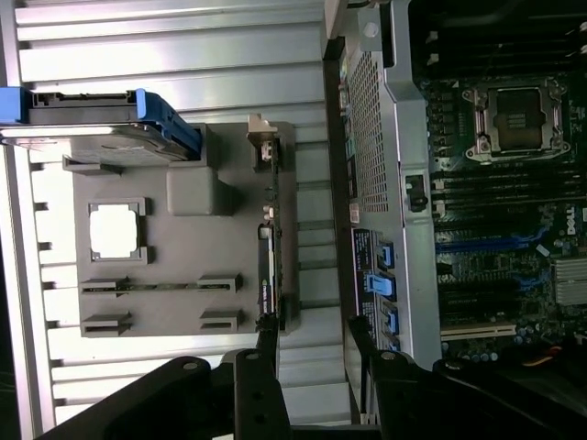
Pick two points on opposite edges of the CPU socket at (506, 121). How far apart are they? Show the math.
True span ≈ 8.4 cm
Edge pixels: (475, 124), (561, 117)
Span in the image = √((561 - 475)² + (124 - 117)²) = 86 px
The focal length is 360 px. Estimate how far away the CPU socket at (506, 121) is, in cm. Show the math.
Depth = focal length × true span / span in the image = 360 × 8.4 / 86 = 35.2 cm
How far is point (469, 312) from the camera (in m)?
0.347
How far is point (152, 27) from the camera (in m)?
0.355
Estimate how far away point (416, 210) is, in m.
0.194
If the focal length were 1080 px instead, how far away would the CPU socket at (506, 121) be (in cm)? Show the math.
Depth = focal length × true span / span in the image = 1080 × 8.4 / 86 = 105.5 cm
